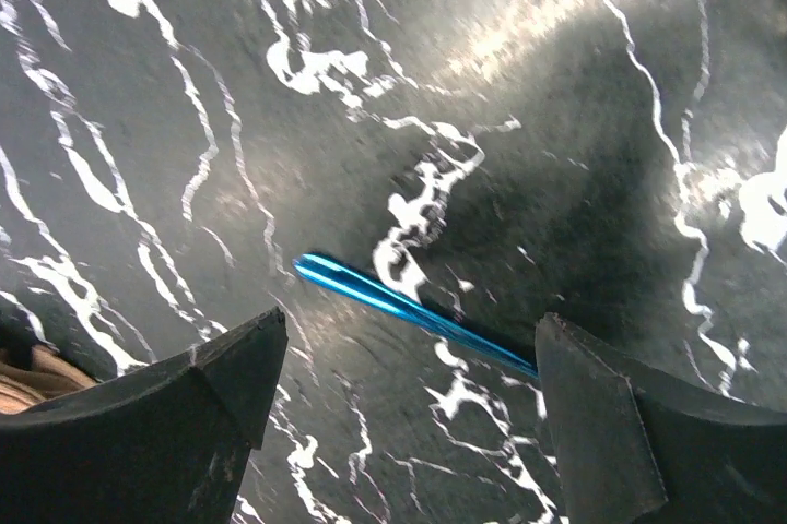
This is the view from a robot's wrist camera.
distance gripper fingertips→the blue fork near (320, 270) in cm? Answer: 3.9 centimetres.
